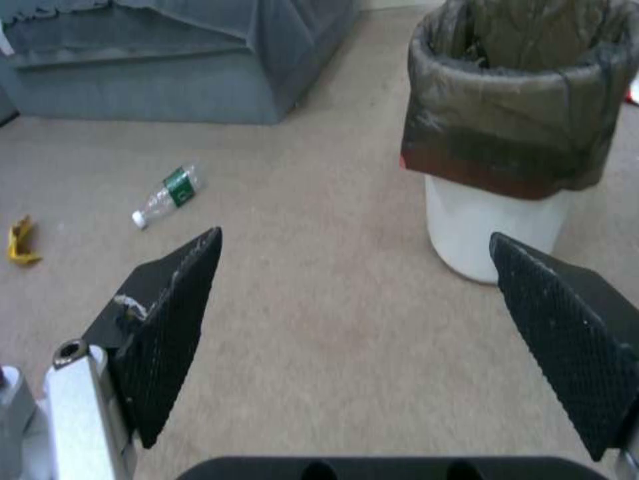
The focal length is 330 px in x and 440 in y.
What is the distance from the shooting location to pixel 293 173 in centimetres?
80.4

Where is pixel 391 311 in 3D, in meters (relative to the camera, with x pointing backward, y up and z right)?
(-0.511, -0.077, 0.109)

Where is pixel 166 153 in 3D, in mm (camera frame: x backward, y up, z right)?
(-1011, 214, -481)

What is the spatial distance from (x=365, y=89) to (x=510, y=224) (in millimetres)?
678

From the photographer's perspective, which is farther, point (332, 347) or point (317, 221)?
point (317, 221)

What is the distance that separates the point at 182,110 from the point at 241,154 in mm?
339

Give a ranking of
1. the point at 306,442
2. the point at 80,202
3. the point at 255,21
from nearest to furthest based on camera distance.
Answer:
1. the point at 306,442
2. the point at 255,21
3. the point at 80,202

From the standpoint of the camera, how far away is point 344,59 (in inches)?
46.68

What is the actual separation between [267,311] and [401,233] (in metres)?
0.265

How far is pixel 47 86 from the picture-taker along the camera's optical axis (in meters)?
1.298

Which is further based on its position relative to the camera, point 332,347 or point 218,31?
point 218,31

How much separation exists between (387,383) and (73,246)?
0.805m

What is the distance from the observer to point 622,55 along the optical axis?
0.317 metres

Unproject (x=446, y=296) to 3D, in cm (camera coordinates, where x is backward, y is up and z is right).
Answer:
(-50.5, -6.0, 19.3)

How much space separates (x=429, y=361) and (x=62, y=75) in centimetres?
149.8

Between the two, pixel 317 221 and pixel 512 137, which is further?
pixel 317 221

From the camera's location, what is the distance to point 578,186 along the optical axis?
386 mm

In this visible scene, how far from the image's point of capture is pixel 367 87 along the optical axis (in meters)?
1.015

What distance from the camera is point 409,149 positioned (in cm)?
43.2

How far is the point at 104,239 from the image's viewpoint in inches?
31.25

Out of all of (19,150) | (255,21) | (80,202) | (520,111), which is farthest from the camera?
(19,150)

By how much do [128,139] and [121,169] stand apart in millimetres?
177

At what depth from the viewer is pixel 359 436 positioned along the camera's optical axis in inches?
16.15
